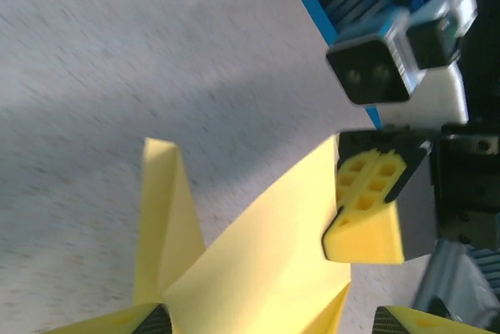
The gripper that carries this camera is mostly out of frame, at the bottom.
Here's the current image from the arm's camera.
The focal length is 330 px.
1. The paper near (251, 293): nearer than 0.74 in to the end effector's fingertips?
no
